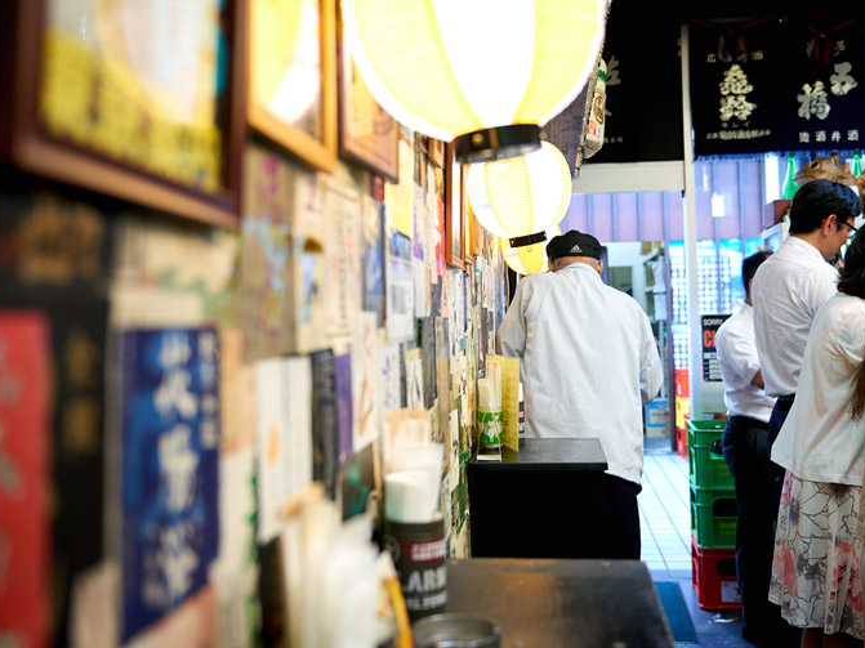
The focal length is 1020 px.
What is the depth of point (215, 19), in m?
1.537
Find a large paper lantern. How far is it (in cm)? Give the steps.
Location: (521, 192)
Edges: (472, 208), (571, 177)
Apparent span = sqrt((571 - 472)^2 + (208 - 177)^2) = 104 px
True span ≈ 32.1 cm
Distance = focal length * true span / apparent span = 1020 * 32.1 / 104 = 314.8 cm
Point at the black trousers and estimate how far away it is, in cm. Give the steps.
Location: (622, 519)
Edges: (620, 478), (623, 558)
Apparent span = sqrt((623 - 620)^2 + (558 - 478)^2) = 80 px
True span ≈ 28.3 cm
Distance = focal length * true span / apparent span = 1020 * 28.3 / 80 = 360.8 cm
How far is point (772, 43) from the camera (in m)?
5.848
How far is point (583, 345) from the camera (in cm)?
363.9
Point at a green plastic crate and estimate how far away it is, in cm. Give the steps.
Location: (705, 456)
Edges: (700, 420), (714, 488)
Apparent span = sqrt((714 - 700)^2 + (488 - 420)^2) = 69 px
True span ≈ 30.0 cm
Distance = focal length * true span / apparent span = 1020 * 30.0 / 69 = 443.5 cm
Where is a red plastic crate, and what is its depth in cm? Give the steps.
Location: (714, 577)
Edges: (692, 535), (726, 607)
Apparent span = sqrt((726 - 692)^2 + (607 - 535)^2) = 80 px
True span ≈ 33.6 cm
Distance = focal length * true span / apparent span = 1020 * 33.6 / 80 = 428.4 cm
